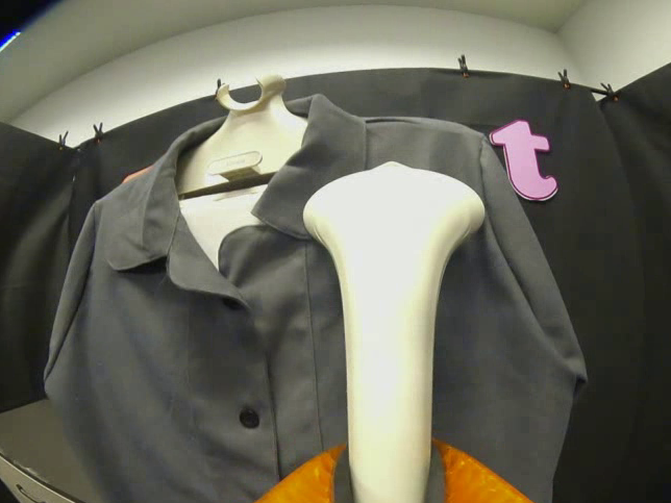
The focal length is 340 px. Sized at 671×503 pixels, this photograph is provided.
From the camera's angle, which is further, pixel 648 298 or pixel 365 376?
pixel 648 298

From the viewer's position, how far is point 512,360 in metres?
0.191

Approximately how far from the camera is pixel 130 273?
269mm

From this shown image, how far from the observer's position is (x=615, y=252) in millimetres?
778

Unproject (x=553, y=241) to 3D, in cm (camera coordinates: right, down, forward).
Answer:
(60.1, -5.6, 81.6)

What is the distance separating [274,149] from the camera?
0.283 metres

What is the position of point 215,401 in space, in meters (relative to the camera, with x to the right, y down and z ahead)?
(-0.098, 0.126, 0.229)

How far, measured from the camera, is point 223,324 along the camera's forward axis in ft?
0.764

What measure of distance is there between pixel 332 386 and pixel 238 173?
20.8cm

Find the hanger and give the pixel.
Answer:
(247, 140)

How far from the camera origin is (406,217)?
0.137 meters

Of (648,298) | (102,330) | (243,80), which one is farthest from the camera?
(243,80)

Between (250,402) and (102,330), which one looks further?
(102,330)

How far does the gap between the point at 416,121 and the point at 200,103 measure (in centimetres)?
110.5

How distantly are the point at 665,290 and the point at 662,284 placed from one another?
0.022 meters

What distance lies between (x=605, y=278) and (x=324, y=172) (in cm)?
95.6

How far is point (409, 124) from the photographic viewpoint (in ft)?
0.910

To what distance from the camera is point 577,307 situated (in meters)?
0.767
